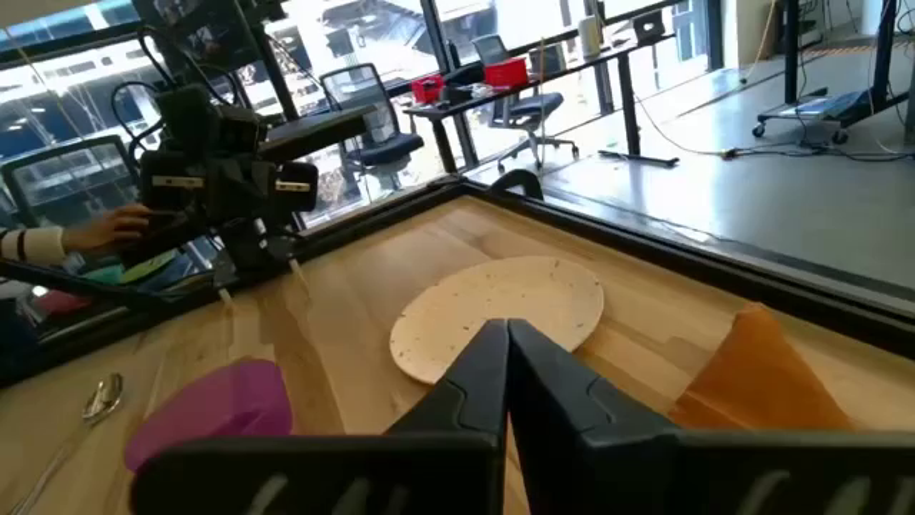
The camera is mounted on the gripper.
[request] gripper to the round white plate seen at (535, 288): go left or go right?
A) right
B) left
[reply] A
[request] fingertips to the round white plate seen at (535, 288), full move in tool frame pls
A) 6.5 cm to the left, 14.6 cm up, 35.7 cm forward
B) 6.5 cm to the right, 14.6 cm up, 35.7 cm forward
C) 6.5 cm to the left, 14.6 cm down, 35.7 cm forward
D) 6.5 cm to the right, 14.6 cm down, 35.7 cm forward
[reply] D
